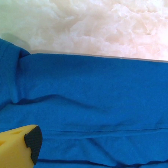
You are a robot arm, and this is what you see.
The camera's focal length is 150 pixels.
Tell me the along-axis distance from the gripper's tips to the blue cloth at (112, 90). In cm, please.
about 13.5 cm
